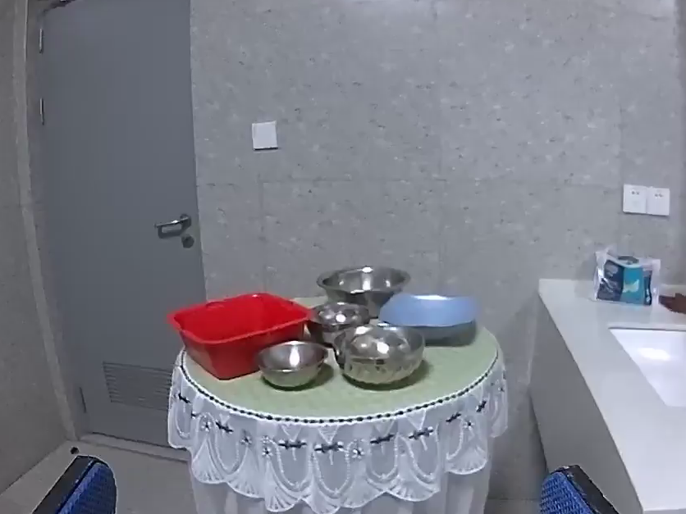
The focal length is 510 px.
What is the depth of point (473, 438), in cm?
98.0
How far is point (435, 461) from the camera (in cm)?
91.7
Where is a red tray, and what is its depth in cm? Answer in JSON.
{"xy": [212, 343], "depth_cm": 100.4}
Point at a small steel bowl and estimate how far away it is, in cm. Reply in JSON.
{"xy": [290, 366], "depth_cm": 98.8}
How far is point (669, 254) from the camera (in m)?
1.755
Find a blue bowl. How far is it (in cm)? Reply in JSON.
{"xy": [413, 311], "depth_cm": 124.1}
